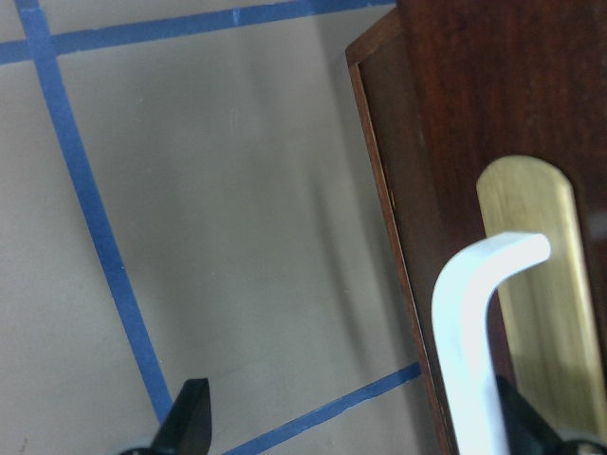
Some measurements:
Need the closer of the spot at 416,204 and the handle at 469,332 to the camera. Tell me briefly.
Looks like the handle at 469,332.
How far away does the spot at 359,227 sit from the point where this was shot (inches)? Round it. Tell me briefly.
Estimated at 11 inches.
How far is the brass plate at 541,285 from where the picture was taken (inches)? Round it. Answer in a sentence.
It's about 5 inches away.
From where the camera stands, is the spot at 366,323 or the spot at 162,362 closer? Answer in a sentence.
The spot at 162,362 is closer to the camera.
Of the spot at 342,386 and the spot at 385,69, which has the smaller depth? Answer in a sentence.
Pretty sure it's the spot at 385,69.
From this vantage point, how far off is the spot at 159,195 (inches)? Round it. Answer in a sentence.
Its depth is about 9 inches.
